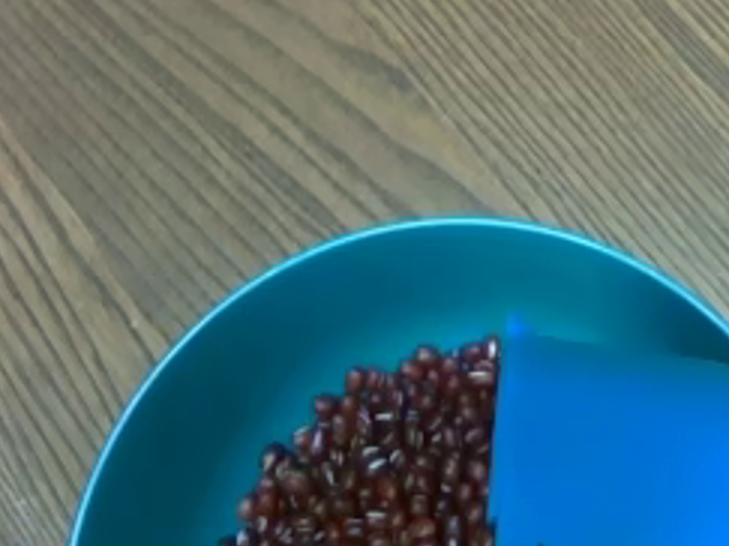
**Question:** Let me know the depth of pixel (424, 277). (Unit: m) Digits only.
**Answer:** 0.244

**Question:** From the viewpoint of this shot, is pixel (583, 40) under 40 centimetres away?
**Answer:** Yes

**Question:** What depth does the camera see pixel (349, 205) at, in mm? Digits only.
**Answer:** 335

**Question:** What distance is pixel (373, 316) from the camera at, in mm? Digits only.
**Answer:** 257

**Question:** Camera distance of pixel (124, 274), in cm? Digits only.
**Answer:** 34.0

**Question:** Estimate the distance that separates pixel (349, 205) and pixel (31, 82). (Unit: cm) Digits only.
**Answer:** 12.1

